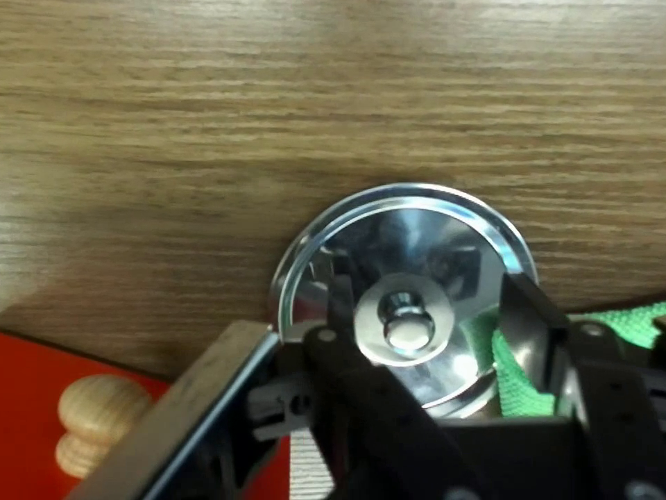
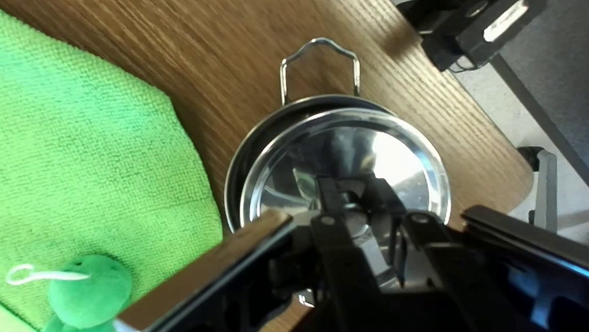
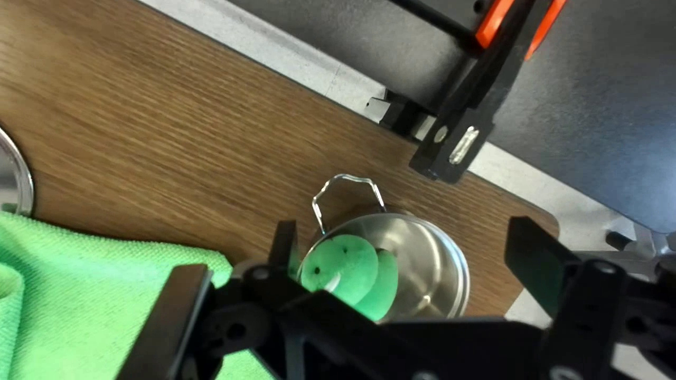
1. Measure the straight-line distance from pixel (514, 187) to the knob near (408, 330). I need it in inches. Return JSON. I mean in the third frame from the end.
{"result_in": 2.4}
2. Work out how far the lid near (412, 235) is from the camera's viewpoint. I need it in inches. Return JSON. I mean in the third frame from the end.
{"result_in": 6.7}
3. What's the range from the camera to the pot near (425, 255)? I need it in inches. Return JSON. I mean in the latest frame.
{"result_in": 9.4}
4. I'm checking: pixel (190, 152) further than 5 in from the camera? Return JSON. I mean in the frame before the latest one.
{"result": true}
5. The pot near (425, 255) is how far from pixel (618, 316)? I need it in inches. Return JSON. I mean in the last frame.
{"result_in": 5.7}
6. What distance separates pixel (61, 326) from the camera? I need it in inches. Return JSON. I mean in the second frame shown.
{"result_in": 8.2}
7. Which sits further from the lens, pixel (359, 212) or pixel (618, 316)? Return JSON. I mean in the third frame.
{"result": "pixel (359, 212)"}
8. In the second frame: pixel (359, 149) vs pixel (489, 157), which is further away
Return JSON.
{"result": "pixel (489, 157)"}
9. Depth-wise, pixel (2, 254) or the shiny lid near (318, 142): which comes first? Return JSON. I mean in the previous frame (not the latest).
{"result": "shiny lid near (318, 142)"}
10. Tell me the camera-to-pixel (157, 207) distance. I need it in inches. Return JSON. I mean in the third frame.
{"result_in": 9.1}
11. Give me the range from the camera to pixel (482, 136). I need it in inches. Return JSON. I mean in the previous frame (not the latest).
{"result_in": 8.5}
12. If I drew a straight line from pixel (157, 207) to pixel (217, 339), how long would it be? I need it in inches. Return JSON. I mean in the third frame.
{"result_in": 6.3}
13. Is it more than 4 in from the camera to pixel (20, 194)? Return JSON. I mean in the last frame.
{"result": true}
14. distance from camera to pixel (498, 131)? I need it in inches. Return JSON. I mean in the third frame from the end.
{"result_in": 6.7}
